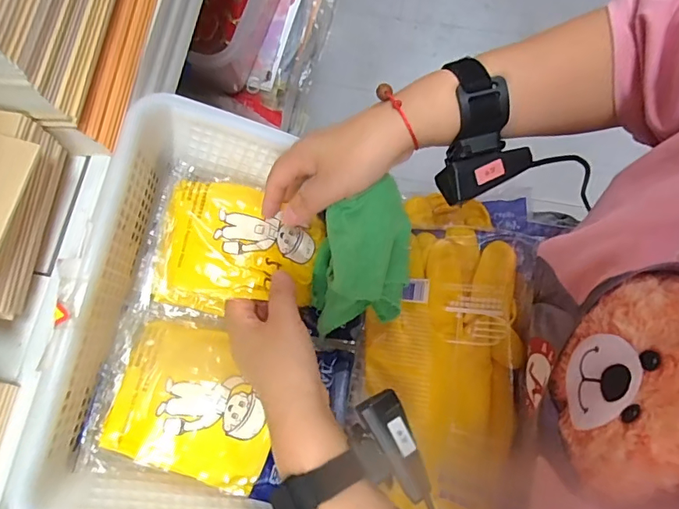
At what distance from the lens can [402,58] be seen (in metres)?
1.092

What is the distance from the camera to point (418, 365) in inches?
15.56

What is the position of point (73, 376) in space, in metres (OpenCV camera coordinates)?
(-0.201, 0.092, 0.352)

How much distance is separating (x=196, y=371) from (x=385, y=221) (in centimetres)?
21.3

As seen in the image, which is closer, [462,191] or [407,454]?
[407,454]

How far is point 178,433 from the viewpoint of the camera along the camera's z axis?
39.8cm

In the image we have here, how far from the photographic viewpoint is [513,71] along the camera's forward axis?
1.104ft

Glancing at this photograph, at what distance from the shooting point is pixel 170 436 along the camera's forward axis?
395 mm

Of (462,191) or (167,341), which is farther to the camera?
(167,341)

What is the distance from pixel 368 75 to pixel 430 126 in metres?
0.803

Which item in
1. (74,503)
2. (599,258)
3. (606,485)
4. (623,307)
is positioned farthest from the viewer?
(74,503)

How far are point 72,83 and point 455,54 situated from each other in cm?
96.5

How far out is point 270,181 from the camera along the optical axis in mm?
395

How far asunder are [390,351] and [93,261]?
0.249 meters

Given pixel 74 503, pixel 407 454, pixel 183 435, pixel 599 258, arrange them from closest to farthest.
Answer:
pixel 599 258, pixel 407 454, pixel 74 503, pixel 183 435

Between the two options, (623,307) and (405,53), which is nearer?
(623,307)

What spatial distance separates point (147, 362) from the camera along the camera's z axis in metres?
0.404

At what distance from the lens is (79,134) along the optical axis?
0.338 m

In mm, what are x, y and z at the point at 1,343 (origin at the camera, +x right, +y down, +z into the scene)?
(-247, 65, 341)

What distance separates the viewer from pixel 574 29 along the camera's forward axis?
1.086 ft

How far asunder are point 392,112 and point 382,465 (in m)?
0.248

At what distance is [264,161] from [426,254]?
0.175 meters

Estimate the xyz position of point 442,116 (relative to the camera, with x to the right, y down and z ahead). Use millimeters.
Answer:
(74, -99, 335)
